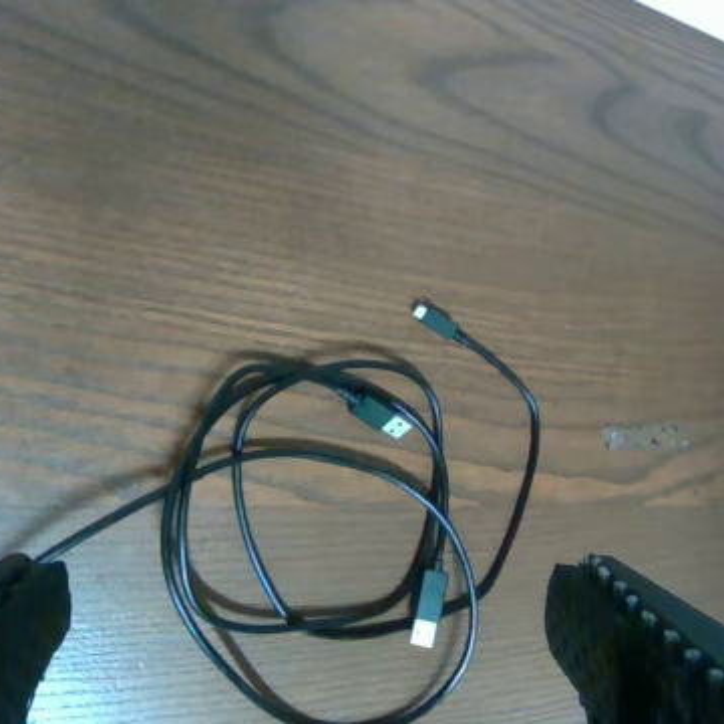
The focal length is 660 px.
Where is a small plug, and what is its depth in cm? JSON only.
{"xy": [431, 602], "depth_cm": 35.1}
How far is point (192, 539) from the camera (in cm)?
30.8
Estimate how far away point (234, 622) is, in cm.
31.3
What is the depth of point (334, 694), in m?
0.34
